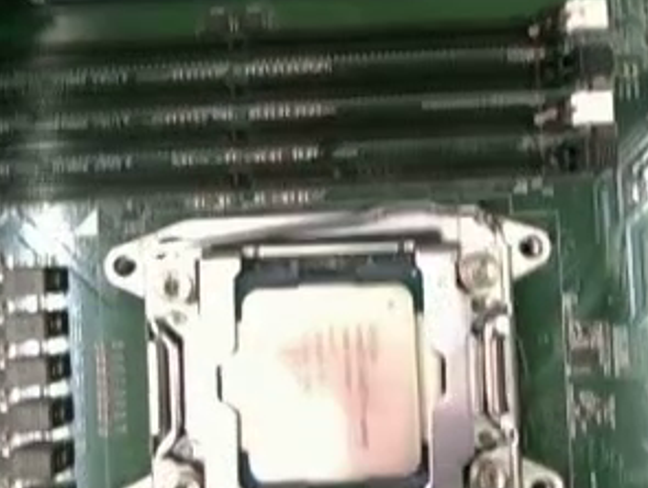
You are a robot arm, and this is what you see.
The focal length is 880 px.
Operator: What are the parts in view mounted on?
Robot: They're mounted on a green circuit board.
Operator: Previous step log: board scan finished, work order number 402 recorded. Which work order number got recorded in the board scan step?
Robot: Work order 402 was recorded.
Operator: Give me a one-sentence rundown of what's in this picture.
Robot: A blurry close-up of a green motherboard with a processor seated in a metal-framed socket and a row of long dark slots above it.
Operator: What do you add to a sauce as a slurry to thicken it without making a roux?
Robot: Cornstarch mixed with cold water
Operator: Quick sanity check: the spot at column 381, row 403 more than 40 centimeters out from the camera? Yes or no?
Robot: no
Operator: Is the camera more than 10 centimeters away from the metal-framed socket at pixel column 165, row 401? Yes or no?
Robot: yes
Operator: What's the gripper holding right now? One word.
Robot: Nothing
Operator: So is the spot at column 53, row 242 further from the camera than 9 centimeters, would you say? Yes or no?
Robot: yes
